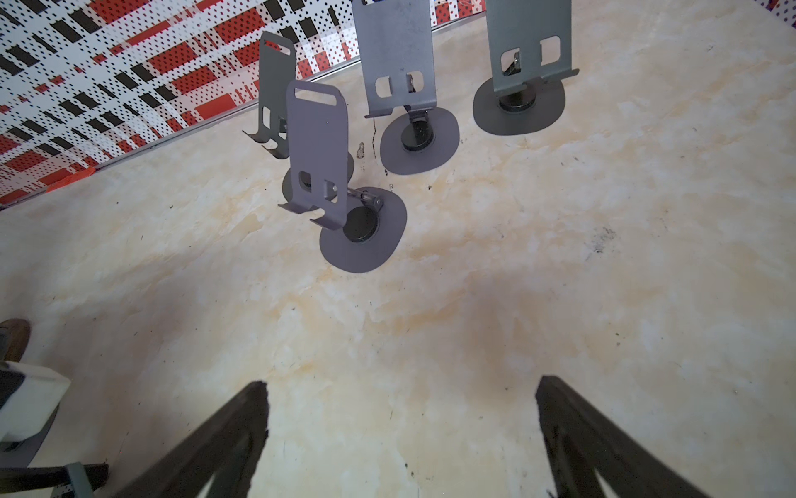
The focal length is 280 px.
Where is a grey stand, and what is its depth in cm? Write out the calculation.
Position in the image: (394, 28)
Opposite edges: (365, 91), (434, 75)
Span in pixels = √((434 - 365)² + (91 - 75)²) = 71 px
Actual span ≈ 5.8 cm
Distance = focal length × actual span / span in pixels = 280 × 5.8 / 71 = 22.9 cm
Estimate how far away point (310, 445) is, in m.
0.193
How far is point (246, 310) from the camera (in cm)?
25.7
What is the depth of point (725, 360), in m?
0.152
